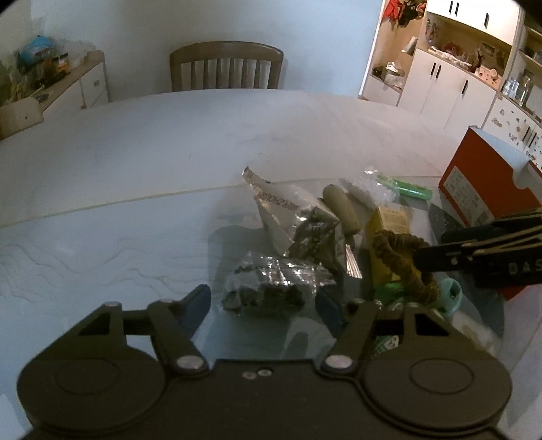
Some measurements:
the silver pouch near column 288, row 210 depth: 16.6 cm
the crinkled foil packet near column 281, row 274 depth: 13.6 cm
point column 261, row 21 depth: 77.7 cm
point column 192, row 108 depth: 35.7 cm
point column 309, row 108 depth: 40.2 cm
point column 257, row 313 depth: 15.5 cm
